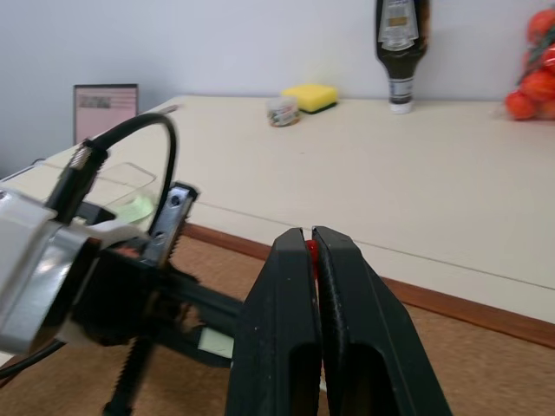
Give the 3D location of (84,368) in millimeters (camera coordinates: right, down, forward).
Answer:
(-136, 117, 246)

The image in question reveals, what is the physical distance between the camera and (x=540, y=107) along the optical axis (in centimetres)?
43.4

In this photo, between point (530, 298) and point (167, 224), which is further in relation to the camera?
point (530, 298)

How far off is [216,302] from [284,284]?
9.8cm

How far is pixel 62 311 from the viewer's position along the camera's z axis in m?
0.117

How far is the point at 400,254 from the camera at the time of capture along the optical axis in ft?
0.970

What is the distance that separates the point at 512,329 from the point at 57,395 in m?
0.303

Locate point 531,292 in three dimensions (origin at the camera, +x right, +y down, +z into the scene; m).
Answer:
(0.187, 0.060, 0.241)

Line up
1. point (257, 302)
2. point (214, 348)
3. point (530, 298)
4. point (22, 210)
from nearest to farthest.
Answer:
point (257, 302)
point (22, 210)
point (214, 348)
point (530, 298)

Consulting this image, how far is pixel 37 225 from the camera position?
0.355ft

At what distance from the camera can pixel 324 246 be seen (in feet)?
0.271

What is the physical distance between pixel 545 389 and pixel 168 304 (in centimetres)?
20.3

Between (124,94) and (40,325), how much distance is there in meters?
0.943

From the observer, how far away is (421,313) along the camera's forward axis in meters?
0.232

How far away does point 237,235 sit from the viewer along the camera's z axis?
1.172 ft

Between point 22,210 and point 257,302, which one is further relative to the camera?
point 22,210

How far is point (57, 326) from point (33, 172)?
655mm

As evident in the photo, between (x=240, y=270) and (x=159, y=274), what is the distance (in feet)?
0.478

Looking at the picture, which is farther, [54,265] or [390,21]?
[390,21]

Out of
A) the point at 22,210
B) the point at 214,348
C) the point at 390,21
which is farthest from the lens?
the point at 390,21

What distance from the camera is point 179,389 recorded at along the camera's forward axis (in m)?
0.216

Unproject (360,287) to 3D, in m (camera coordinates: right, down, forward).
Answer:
(0.018, 0.016, 0.070)

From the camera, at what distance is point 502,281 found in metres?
0.253
